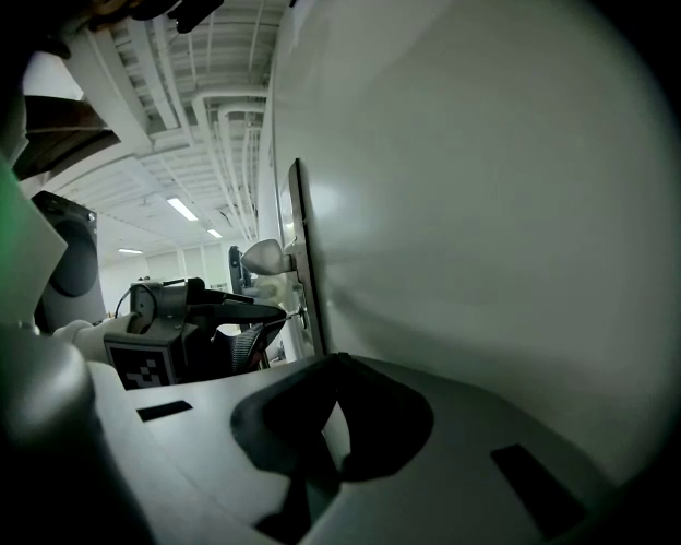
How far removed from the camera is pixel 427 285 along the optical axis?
6.6 centimetres

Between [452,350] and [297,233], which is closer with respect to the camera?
[452,350]

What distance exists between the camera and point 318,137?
4.99 inches

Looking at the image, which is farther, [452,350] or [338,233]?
[338,233]

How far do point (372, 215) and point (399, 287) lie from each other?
0.04 metres

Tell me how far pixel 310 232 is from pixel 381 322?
12.8 cm

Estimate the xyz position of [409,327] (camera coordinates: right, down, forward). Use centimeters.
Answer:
(3.5, 2.8, 7.8)

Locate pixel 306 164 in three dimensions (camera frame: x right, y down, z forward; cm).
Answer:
(-3.8, -11.9, 16.1)

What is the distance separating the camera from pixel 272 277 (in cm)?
56.6

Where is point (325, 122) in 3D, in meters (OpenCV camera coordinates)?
(-0.012, -0.126, 0.111)

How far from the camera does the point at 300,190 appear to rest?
0.607ft

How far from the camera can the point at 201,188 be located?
203.2cm

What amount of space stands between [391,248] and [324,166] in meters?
0.10

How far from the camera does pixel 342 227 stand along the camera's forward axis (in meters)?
0.12

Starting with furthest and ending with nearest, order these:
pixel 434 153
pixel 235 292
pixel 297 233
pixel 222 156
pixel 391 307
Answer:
pixel 222 156 > pixel 235 292 > pixel 297 233 > pixel 391 307 > pixel 434 153

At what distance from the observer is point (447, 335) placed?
0.06m

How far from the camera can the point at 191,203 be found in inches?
90.55

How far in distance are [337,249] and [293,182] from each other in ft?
0.40

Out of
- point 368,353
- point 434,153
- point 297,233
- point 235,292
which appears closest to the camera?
point 434,153

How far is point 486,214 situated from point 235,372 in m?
0.22

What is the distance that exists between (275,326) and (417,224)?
0.19m

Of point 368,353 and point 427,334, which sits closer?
point 427,334

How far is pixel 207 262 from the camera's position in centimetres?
452.5
